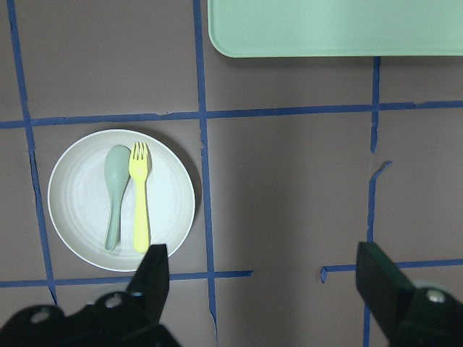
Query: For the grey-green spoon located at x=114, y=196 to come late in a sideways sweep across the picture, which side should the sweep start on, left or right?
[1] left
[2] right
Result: [2] right
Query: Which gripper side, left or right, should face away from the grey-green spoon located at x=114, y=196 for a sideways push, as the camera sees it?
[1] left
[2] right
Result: [2] right
